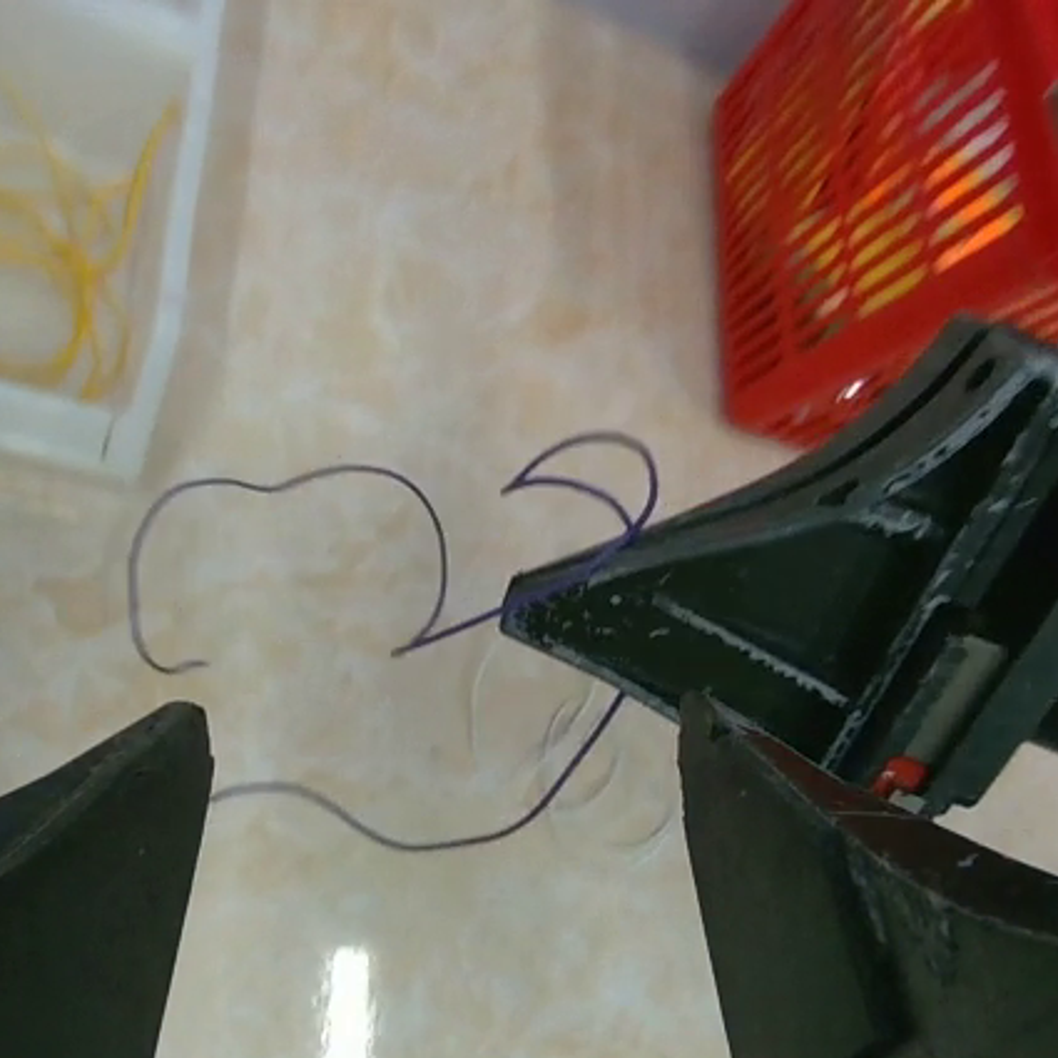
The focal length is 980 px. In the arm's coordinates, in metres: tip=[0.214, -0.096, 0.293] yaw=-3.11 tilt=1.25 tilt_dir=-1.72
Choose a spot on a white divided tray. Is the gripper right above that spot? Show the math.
White divided tray: pixel (98, 68)
Going straight down, the gripper lands at: (114, 852)
Gap right in the image ~ -0.052 m
Gap up in the image ~ 0.307 m
Image right, in the arm's axes = (cos(yaw), sin(yaw)) = (cos(-3.11), sin(-3.11)) = (-1.000, -0.032)
Image up, in the arm's axes = (-sin(yaw), cos(yaw)) = (0.032, -1.000)
Move = gap right * image right + gap up * image up = -0.052 * (-1.000, -0.032) + 0.307 * (0.032, -1.000) = (0.062, -0.305) m
Goal = tip + move = (0.214, -0.096) + (0.062, -0.305) = (0.276, -0.401) m
Distance to move = sqrt(0.062**2 + (-0.305)**2) = 0.311 m
Lined up (within 0.02 m)? 0.311 >= 0.02, so no
